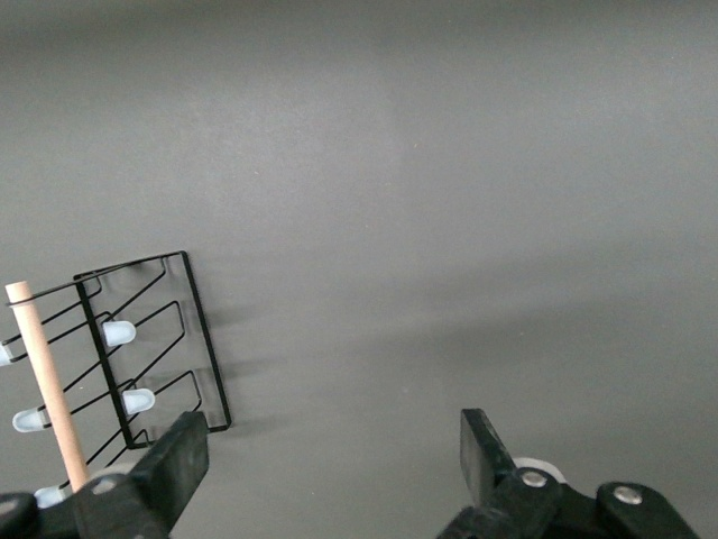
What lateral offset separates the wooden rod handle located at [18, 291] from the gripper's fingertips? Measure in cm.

Left: 24.1 centimeters.

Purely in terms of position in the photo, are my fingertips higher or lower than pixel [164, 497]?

Higher.

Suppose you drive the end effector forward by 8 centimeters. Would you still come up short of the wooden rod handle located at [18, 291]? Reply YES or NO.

YES.

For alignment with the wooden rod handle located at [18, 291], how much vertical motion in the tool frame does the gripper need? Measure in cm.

Up: 3.6 centimeters.

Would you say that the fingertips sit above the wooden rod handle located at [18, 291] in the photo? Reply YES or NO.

NO.

